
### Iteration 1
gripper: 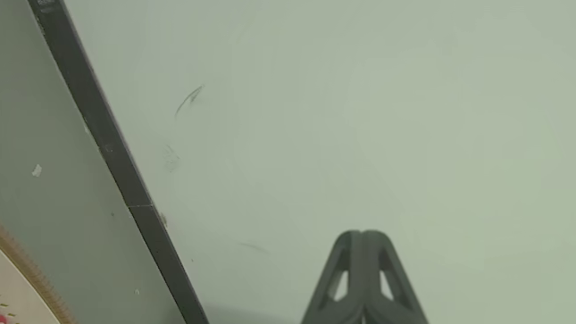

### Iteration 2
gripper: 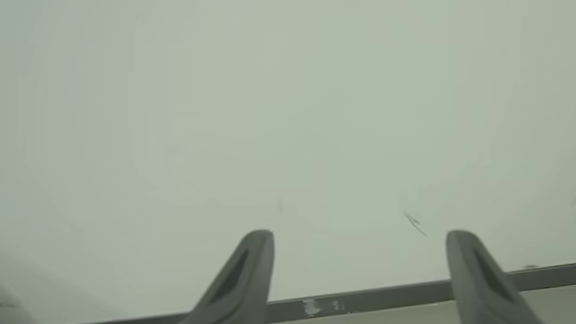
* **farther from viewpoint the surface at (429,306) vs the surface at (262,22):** The surface at (429,306)
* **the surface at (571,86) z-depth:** 0.510 m
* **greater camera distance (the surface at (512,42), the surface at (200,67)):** The surface at (200,67)
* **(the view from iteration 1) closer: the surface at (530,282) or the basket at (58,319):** The basket at (58,319)
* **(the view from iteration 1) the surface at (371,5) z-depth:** 0.503 m
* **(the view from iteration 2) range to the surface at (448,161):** 0.585 m
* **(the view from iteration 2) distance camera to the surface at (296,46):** 0.549 m
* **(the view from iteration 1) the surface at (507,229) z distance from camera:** 0.576 m
